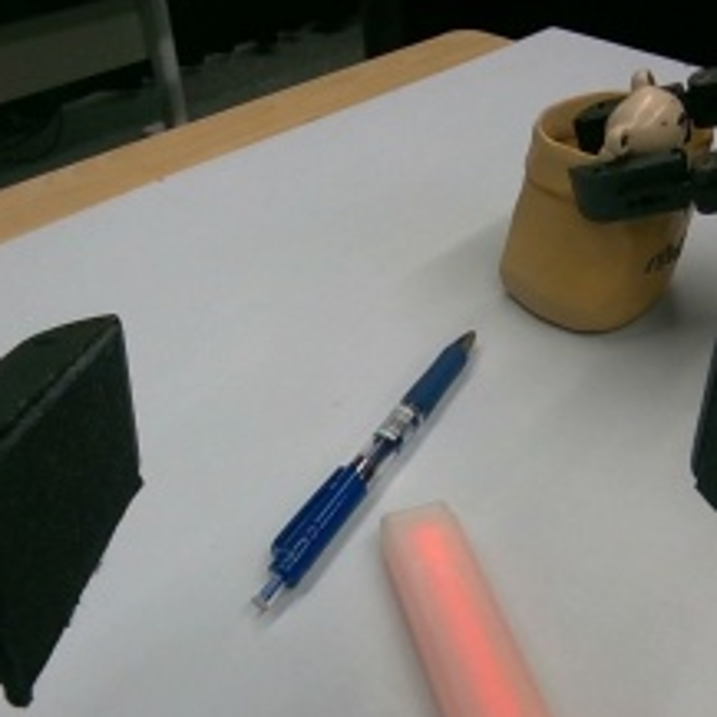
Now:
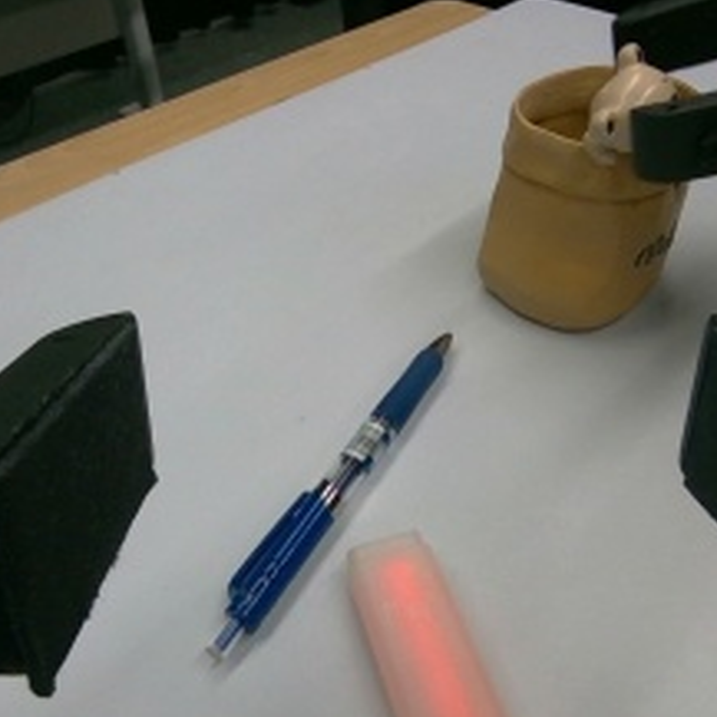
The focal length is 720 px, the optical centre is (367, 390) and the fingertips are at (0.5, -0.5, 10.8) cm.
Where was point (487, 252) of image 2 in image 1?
[509, 259]
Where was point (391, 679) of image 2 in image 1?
[421, 627]
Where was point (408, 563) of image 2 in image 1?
[436, 529]
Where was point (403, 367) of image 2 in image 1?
[430, 360]
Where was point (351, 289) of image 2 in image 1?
[381, 290]
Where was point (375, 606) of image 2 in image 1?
[405, 566]
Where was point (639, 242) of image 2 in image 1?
[649, 250]
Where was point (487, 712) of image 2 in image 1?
[509, 658]
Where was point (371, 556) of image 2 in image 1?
[403, 523]
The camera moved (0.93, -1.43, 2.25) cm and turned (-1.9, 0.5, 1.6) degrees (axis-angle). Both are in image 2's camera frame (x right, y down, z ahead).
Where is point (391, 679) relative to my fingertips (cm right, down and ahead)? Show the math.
Same point in image 1: (421, 627)
Lens distortion: small
Corrected for the turn = (421, 627) rotated by (1.9, -0.5, -1.6) degrees = (420, 599)
Parallax in y = 599 − 679 = -80 px
Pixels from centre = 599 − 390 = 209 px
Depth = (focal length × move down − pixels from centre × move ahead) ÷ parallax = (720 × (-1.43) − 209 × 2.25) ÷ (-80) = (-1029.6 − 470.25) ÷ (-80) = -1499.85 ÷ (-80) = 18.7 cm
Right of the camera = (x − centre x) × depth ÷ focal length = (391 − 367) × 18.7 ÷ 720 = 0.6 cm
Down from the camera = (y − centre y) × depth ÷ focal length = (679 − 390) × 18.7 ÷ 720 = 7.5 cm
Offset = (right, down, depth) − fingertips = (0.6, 7.5, 18.7) − (0.5, -0.5, 10.8) = (0.1, 8.0, 7.9) cm
Would closing now pinch that exact spot? no
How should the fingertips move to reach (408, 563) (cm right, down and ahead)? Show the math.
Same point in image 1: (436, 529)
Lens distortion: small
Corrected for the turn = (436, 529) rotated by (1.9, -0.5, -1.6) degrees = (433, 502)
Parallax in y = 502 − 563 = -61 px
Pixels from centre = 502 − 390 = 112 px
Depth = (focal length × move down − pixels from centre × move ahead) ÷ parallax = (720 × (-1.43) − 112 × 2.25) ÷ (-61) = (-1029.6 − 252) ÷ (-61) = -1281.6 ÷ (-61) = 21.0 cm
Right of the camera = (x − centre x) × depth ÷ focal length = (408 − 367) × 21.0 ÷ 720 = 1.2 cm
Down from the camera = (y − centre y) × depth ÷ focal length = (563 − 390) × 21.0 ÷ 720 = 5.0 cm
Offset = (right, down, depth) − fingertips = (1.2, 5.0, 21.0) − (0.5, -0.5, 10.8) = (0.7, 5.5, 10.2) cm
Would closing now pinch that exact spot? no
